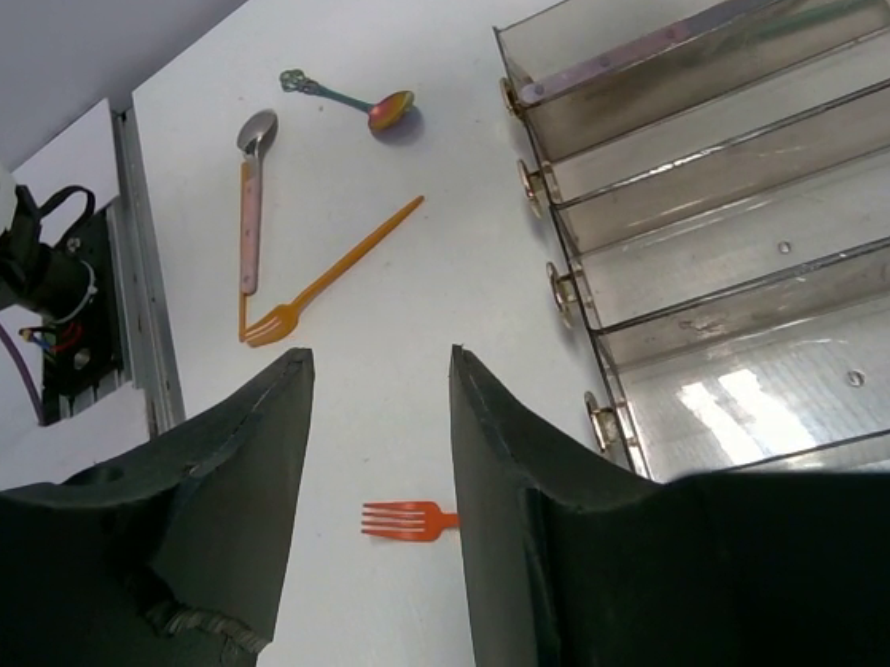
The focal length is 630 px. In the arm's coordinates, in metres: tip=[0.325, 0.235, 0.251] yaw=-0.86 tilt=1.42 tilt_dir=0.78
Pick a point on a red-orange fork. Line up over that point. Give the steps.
Red-orange fork: pixel (406, 518)
Going straight down, the gripper lands at: (577, 522)
Offset right in the picture ≈ -0.100 m
Offset up in the picture ≈ 0.010 m
Picture right, in the arm's axes = (cos(yaw), sin(yaw)) = (cos(-0.86), sin(-0.86)) = (0.652, -0.758)
Picture up, in the arm's axes = (-sin(yaw), cos(yaw)) = (0.758, 0.652)
Move = offset right · picture right + offset up · picture up = -0.100 · (0.652, -0.758) + 0.010 · (0.758, 0.652) = (-0.058, 0.082) m
Goal = tip + move = (0.325, 0.235) + (-0.058, 0.082) = (0.267, 0.317) m
Distance to move = √((-0.058)² + 0.082²) = 0.100 m
Already lined up (within 0.02 m)? 0.100 ≥ 0.02, so no
